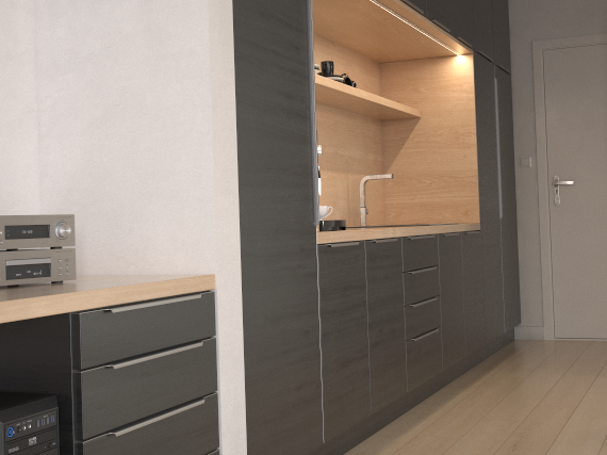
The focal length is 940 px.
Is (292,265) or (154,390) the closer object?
(154,390)

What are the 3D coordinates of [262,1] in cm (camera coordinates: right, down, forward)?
(-13, -71, 295)

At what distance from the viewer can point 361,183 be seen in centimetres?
529

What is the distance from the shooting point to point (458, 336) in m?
5.13

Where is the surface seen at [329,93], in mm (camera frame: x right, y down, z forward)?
(127, -656, 4597)

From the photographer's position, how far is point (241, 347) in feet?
9.00

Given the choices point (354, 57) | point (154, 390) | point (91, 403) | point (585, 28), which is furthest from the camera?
point (585, 28)

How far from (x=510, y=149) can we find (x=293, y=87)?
12.6 feet

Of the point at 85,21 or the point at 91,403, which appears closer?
the point at 91,403

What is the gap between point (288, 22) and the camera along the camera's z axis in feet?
10.3

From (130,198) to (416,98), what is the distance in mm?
3421

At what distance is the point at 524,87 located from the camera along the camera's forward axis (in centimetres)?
680

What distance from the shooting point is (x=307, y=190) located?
324cm

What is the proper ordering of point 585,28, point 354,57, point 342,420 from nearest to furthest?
1. point 342,420
2. point 354,57
3. point 585,28

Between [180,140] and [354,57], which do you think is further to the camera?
[354,57]

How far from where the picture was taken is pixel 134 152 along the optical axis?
107 inches

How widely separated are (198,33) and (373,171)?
10.5ft

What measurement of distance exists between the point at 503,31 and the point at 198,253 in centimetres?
454

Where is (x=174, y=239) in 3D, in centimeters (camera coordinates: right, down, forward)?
(-37, 3, 267)

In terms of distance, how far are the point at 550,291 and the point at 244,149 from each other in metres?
4.44

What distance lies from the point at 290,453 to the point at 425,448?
83 centimetres

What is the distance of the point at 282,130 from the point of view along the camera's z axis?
3.07 metres

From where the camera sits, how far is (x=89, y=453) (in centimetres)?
207
